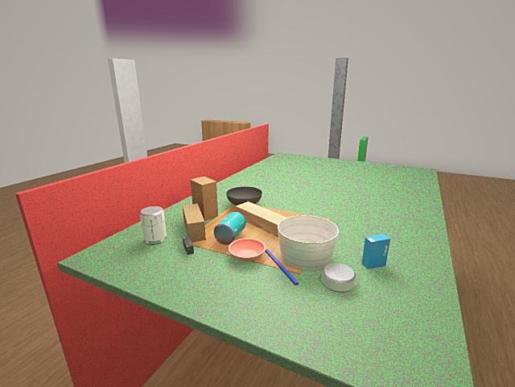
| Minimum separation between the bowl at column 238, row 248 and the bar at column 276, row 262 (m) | 0.014 |
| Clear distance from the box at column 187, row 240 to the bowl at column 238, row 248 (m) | 0.109 |
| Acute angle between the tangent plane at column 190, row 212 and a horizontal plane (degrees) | 0 |
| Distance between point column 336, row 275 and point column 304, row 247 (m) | 0.107 |
